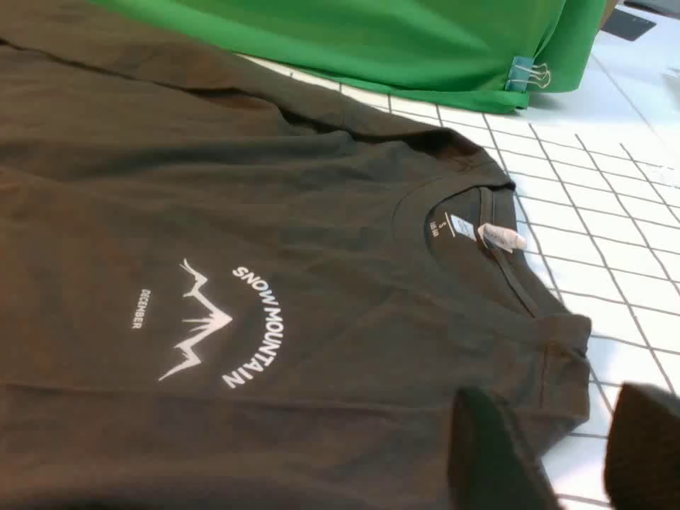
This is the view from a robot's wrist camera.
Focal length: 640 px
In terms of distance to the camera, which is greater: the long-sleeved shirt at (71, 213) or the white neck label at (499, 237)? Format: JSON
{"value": "white neck label"}
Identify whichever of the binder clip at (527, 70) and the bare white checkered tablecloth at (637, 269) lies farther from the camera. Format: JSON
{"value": "binder clip"}
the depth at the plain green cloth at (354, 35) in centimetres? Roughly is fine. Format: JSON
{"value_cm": 63}
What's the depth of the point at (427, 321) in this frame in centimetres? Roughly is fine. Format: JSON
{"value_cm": 36}
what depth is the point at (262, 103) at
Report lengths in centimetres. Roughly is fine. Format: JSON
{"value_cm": 53}
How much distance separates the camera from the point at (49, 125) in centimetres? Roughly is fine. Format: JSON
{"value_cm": 44}
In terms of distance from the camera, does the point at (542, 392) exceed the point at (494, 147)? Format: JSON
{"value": false}
